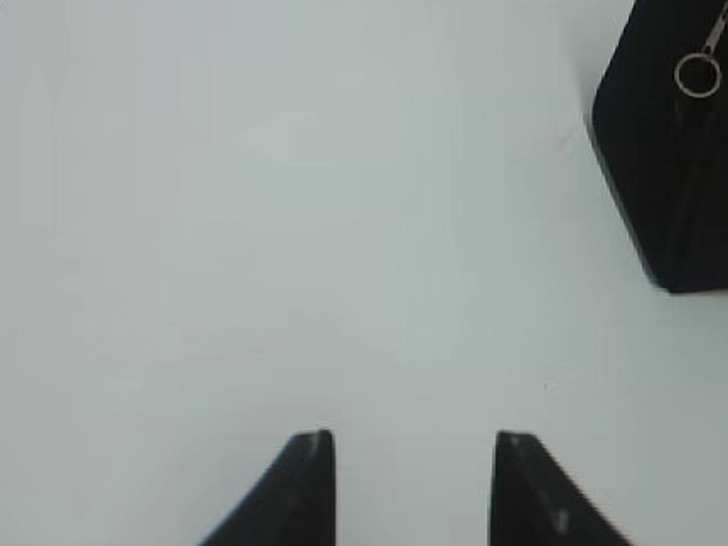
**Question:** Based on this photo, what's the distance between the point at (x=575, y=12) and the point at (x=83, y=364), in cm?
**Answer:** around 43.1 centimeters

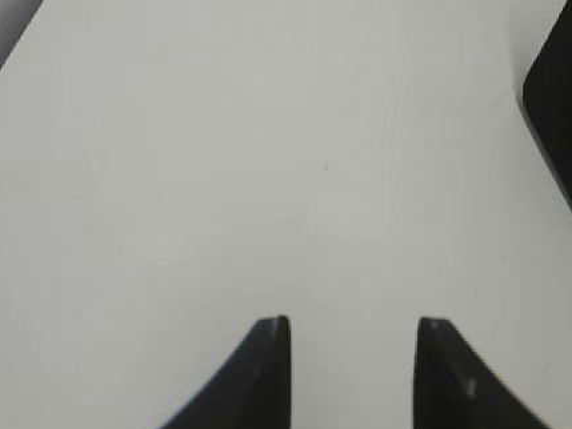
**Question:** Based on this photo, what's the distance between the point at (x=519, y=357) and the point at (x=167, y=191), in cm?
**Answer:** around 25.1 centimeters

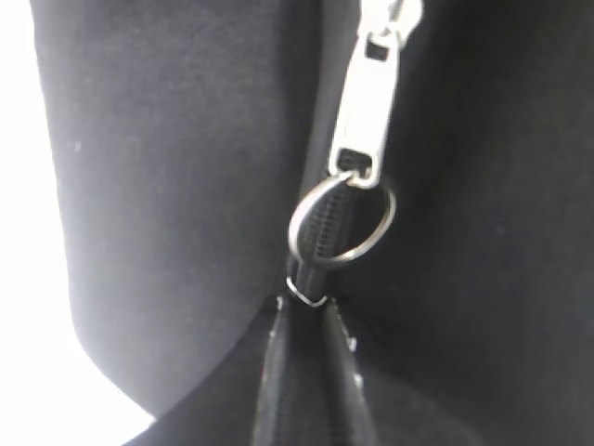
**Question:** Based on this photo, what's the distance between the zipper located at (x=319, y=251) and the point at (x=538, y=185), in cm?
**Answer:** around 5.1 centimeters

